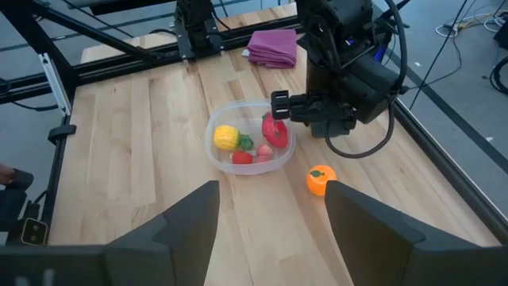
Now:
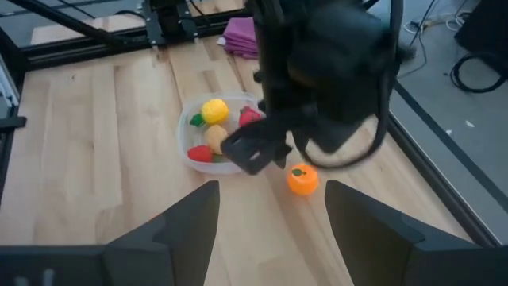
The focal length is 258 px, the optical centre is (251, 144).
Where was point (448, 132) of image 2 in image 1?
[489, 139]
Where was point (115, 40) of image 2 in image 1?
[151, 56]
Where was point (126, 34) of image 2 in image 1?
[160, 50]
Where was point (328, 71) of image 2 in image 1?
moved
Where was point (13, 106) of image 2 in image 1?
[66, 115]
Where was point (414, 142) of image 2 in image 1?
[438, 145]
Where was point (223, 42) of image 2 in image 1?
[247, 54]
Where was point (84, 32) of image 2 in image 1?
[124, 50]
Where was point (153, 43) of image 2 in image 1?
[183, 57]
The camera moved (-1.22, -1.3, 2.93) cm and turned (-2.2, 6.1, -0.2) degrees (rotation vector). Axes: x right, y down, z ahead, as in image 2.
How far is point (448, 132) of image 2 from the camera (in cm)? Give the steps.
Same point in image 1: (489, 139)
Lens distortion: small
With the camera's turn undone = (489, 139) rotated by (2.2, -6.1, 0.2) degrees = (443, 131)
Disparity in x = 443 - 448 = -5 px, too small to triangulate
Depth by eye ≈ 158.1 cm
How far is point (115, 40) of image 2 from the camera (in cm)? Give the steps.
Same point in image 1: (151, 56)
Lens distortion: small
With the camera's turn undone = (151, 56) rotated by (2.2, -6.1, 0.2) degrees = (117, 40)
Disparity in x = 117 - 115 = 2 px, too small to triangulate
Depth by eye ≈ 63.1 cm
